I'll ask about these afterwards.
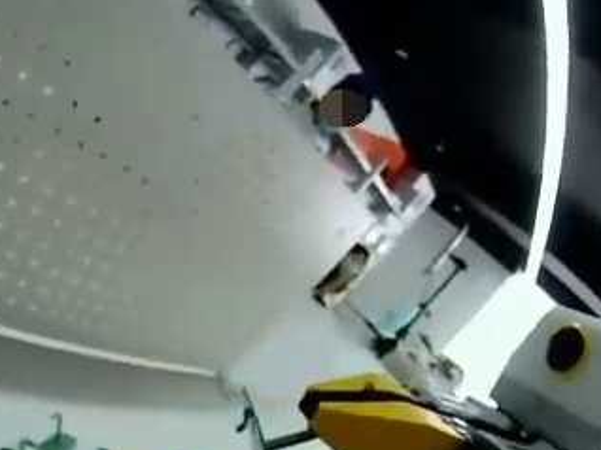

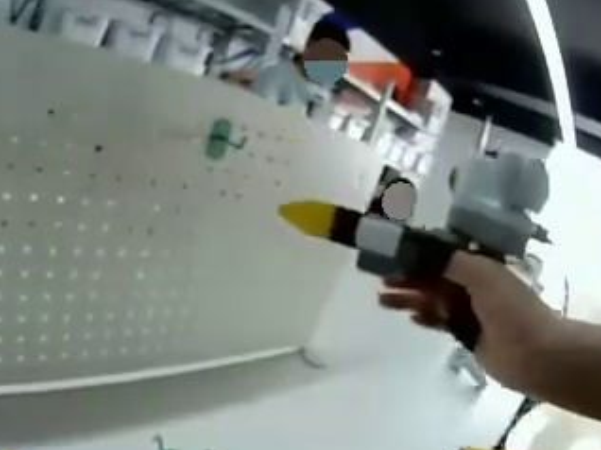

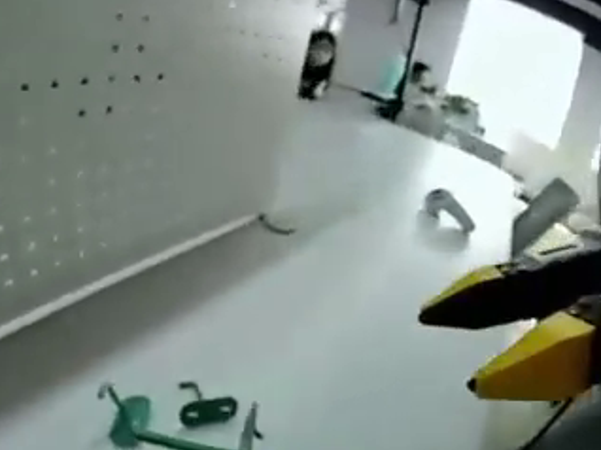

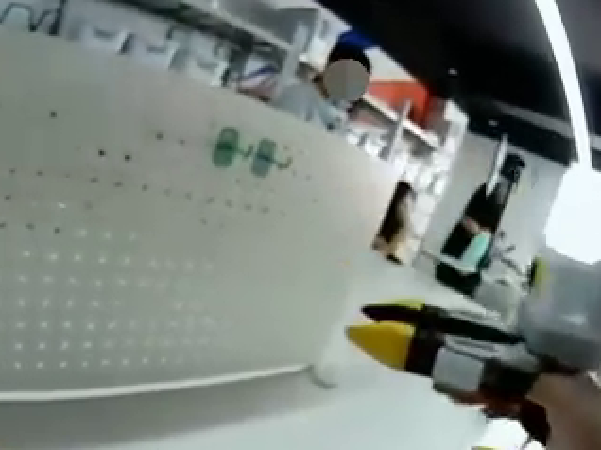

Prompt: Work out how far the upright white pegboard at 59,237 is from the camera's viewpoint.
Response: 0.32 meters

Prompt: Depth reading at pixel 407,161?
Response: 4.39 meters

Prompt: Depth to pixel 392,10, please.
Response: 3.18 meters

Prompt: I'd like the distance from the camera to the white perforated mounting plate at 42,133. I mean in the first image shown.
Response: 0.27 meters

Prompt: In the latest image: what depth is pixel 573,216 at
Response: 4.52 meters

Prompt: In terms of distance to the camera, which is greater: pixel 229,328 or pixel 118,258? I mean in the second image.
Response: Pixel 229,328

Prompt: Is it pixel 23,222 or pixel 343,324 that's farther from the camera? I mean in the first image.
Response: Pixel 343,324

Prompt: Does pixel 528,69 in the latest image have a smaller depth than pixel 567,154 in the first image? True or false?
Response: False

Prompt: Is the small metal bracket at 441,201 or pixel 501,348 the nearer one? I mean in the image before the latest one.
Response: Pixel 501,348

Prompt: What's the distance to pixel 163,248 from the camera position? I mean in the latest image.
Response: 0.40 meters

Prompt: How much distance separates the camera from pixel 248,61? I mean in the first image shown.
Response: 3.05 meters

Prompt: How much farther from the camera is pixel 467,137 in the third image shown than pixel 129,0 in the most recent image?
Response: 0.95 meters

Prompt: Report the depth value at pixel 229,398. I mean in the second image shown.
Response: 0.49 meters

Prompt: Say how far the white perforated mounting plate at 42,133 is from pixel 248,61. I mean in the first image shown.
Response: 3.04 meters

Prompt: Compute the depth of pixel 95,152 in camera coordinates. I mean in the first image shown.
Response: 0.31 meters

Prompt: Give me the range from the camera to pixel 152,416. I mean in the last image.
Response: 0.41 meters

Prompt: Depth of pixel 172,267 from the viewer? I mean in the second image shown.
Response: 0.44 meters

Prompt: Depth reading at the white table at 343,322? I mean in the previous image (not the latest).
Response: 0.42 meters

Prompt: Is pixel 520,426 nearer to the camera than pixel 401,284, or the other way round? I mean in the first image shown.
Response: Pixel 520,426

